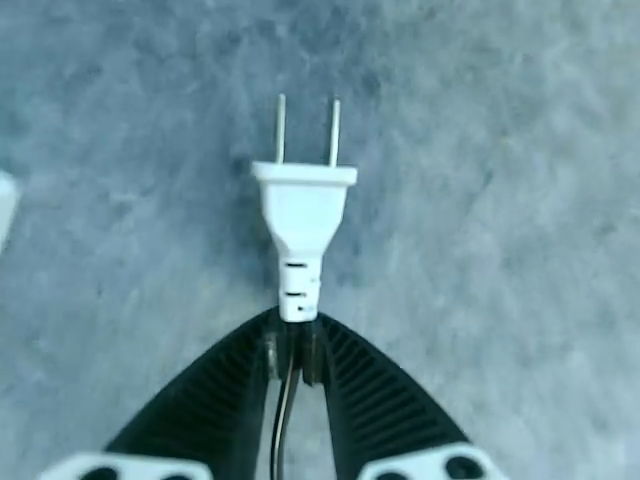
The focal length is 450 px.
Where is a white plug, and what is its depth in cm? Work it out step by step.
Location: (303, 195)
Edge pixels: (263, 214), (345, 198)
Apparent size = √((345 − 263)² + (214 − 198)²) = 84 px
True size ≈ 2.0 cm
Depth = focal length × true size / apparent size = 450 × 2.0 / 84 = 10.7 cm
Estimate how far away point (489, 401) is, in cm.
14.0
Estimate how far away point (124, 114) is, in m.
0.12
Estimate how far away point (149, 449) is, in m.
0.08
